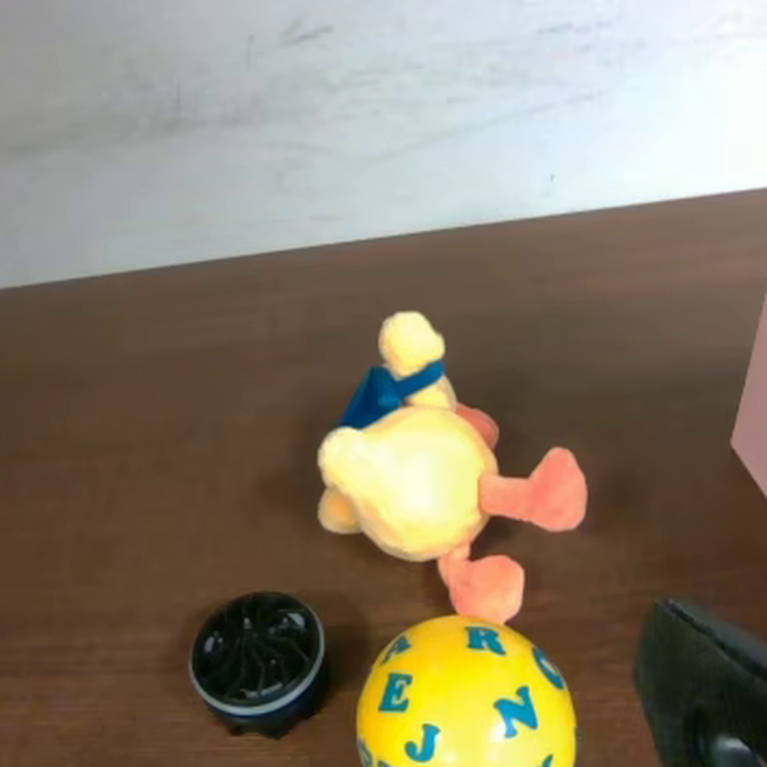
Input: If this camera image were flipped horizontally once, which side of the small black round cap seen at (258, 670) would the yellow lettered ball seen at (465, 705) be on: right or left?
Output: left
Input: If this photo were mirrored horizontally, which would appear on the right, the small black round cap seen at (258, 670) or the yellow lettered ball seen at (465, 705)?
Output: the small black round cap
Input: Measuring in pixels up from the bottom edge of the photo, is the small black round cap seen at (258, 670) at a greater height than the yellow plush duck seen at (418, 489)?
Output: no
